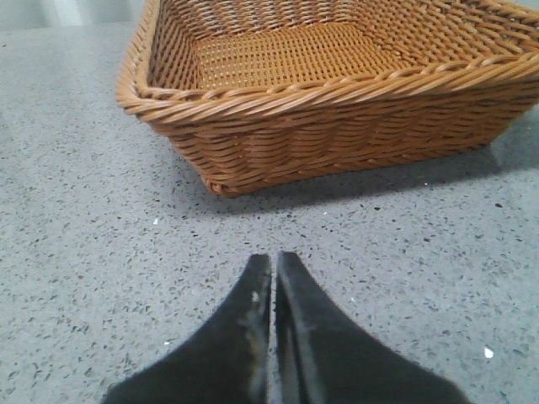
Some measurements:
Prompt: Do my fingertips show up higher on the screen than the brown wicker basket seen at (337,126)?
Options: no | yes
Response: no

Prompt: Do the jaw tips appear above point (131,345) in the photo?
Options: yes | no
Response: yes

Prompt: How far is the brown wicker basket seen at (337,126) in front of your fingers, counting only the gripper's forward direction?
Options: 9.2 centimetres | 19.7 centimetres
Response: 9.2 centimetres

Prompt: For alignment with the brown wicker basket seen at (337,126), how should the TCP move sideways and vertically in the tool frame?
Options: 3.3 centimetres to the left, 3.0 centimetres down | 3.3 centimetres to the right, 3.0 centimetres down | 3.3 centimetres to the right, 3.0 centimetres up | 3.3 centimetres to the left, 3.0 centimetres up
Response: 3.3 centimetres to the right, 3.0 centimetres up

